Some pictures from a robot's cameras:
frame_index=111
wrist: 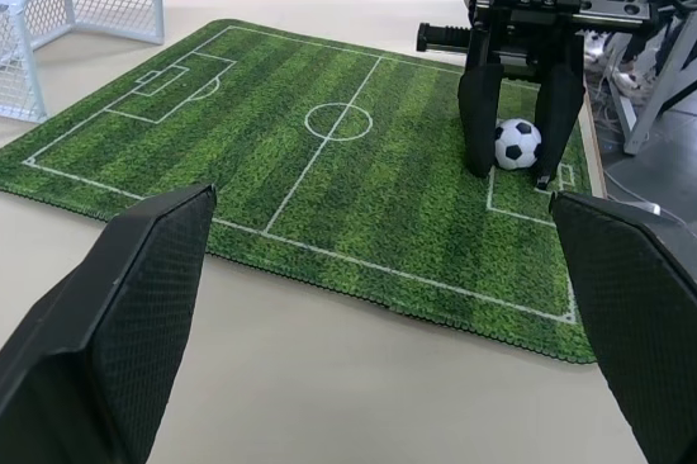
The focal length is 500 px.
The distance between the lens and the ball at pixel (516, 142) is 0.214 m.
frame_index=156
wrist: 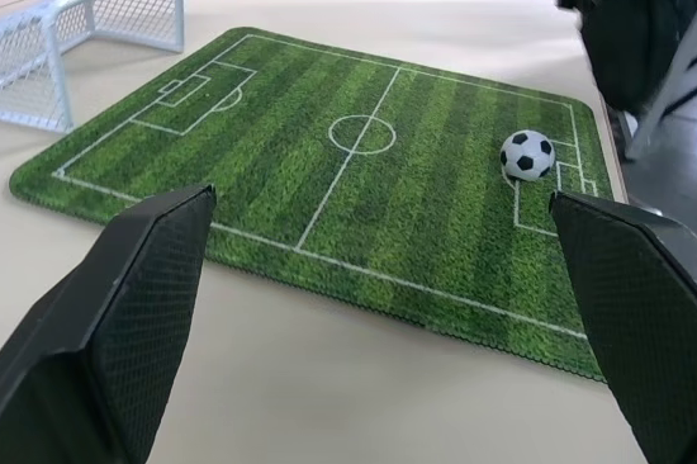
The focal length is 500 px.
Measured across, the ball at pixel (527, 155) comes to 0.024 m.
